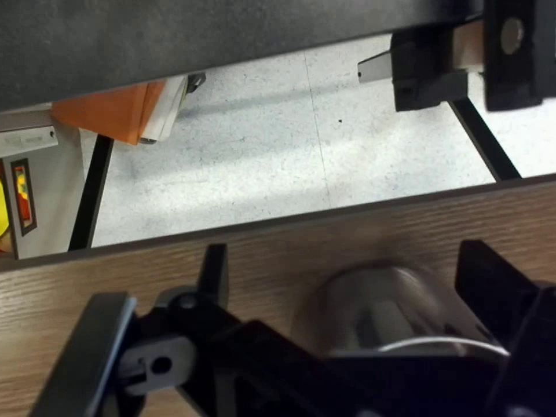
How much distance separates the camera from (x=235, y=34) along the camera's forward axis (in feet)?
0.575

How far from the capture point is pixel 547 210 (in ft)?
0.649

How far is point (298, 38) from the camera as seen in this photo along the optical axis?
0.586 ft

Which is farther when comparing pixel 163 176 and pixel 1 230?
pixel 163 176

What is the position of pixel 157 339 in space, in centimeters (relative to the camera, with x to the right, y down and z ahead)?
(-3.1, 3.4, 10.9)

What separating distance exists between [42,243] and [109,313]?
2.634 ft

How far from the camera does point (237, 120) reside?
0.950m

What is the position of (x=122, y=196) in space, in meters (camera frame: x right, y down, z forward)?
(-0.364, -0.028, 0.992)

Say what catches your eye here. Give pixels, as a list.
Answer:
- pot (381, 313)

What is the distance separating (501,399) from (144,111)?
80.0 cm

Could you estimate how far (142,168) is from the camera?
0.975 metres

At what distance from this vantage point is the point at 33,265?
207 mm

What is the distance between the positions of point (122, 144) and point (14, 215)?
29.9 cm

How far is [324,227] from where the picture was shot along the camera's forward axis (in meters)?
0.200

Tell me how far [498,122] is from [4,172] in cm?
98.3

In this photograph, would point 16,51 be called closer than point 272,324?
Yes

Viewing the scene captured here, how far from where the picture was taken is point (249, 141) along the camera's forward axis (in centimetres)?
96.2

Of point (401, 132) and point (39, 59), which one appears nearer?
point (39, 59)
